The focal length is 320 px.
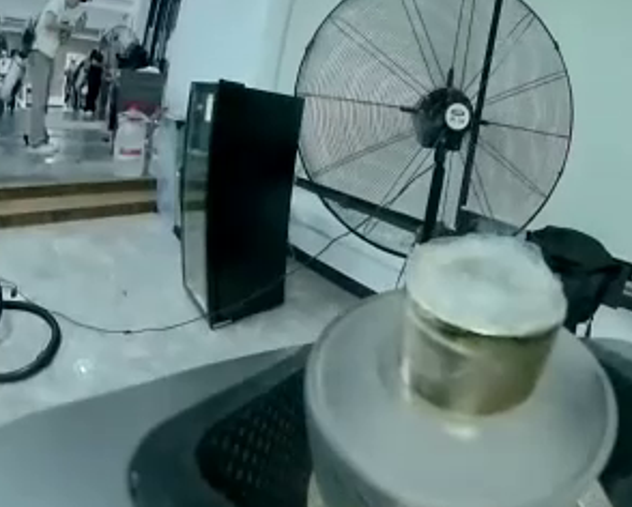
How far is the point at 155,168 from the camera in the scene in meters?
3.230

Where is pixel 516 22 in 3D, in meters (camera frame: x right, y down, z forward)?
(0.494, -0.620, 0.602)

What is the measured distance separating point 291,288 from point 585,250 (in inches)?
64.97

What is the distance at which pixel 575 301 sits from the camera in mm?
1042

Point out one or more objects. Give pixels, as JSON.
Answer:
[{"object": "small container", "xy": [461, 368]}]

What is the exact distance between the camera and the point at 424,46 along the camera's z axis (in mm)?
703

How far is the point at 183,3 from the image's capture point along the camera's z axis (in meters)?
3.867

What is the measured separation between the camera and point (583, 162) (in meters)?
1.030

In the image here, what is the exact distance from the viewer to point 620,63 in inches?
30.51

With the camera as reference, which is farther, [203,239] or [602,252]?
[203,239]

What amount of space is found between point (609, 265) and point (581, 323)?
0.286m

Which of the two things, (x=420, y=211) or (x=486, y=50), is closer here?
(x=486, y=50)

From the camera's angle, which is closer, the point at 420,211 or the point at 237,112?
the point at 420,211

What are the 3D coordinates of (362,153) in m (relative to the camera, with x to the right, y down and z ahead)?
(0.109, -0.256, 0.818)

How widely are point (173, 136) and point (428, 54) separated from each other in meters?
2.300

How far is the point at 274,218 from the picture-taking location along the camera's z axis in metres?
1.672

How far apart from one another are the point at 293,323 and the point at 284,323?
0.044 metres

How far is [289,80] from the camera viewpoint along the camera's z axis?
254.0 centimetres
